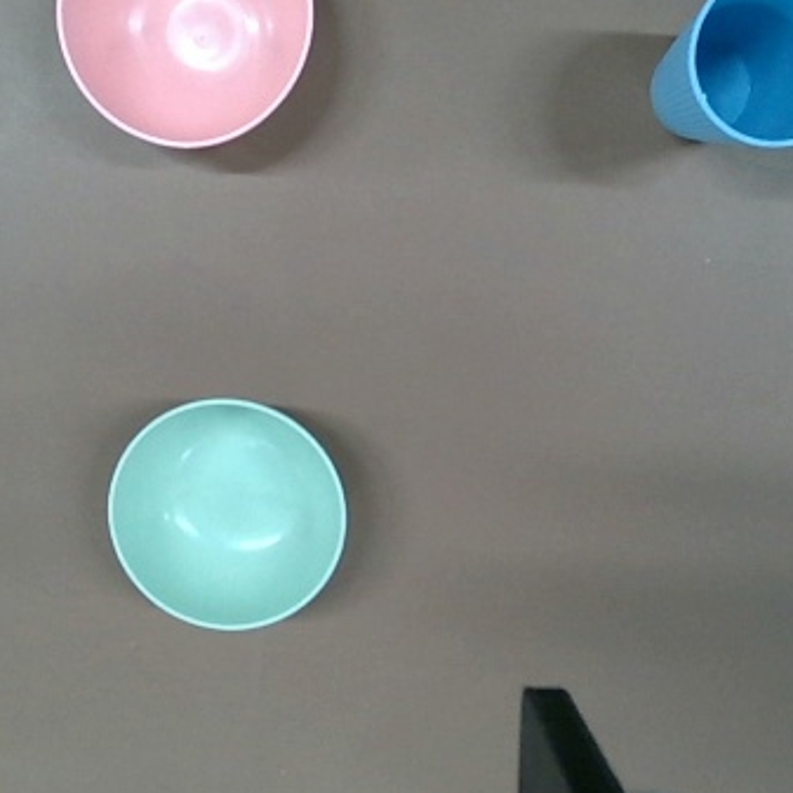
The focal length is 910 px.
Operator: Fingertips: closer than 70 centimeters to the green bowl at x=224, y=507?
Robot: Yes.
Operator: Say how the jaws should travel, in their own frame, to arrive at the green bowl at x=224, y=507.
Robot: Left by 4.5 centimeters; down by 6.8 centimeters; forward by 39.5 centimeters.
